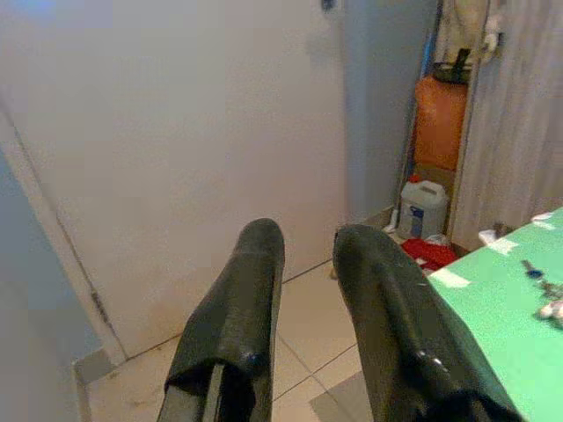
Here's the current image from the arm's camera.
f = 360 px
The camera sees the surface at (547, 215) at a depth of 67.5 centimetres.
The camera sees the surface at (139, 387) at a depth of 96.5 centimetres.
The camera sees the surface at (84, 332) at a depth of 93.4 centimetres.
